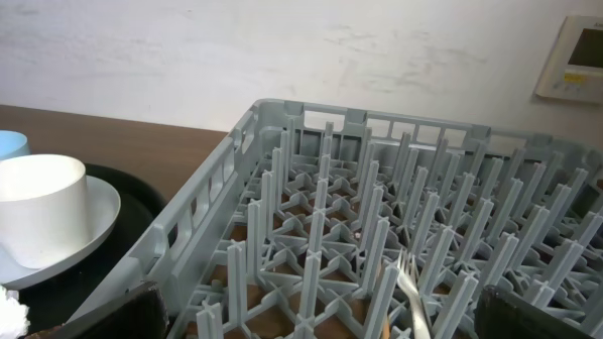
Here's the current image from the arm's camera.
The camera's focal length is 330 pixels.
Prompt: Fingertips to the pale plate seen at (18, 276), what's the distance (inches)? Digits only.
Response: 12.7

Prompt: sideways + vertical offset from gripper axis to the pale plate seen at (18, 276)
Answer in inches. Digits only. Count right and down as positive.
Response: -10.2, 4.7

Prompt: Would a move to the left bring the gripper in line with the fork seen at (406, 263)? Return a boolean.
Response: false

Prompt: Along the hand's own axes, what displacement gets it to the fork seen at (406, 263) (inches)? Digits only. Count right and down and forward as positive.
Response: 3.4, 5.7, 7.7

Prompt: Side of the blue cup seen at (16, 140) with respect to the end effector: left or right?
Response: left

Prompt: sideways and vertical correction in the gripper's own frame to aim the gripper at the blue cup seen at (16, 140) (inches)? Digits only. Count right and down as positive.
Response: -11.7, 1.0

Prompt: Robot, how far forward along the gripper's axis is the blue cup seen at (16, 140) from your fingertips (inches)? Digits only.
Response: 9.0

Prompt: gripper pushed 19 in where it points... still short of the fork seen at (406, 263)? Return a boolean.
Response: false

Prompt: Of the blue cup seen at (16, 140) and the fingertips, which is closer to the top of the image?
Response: the blue cup seen at (16, 140)

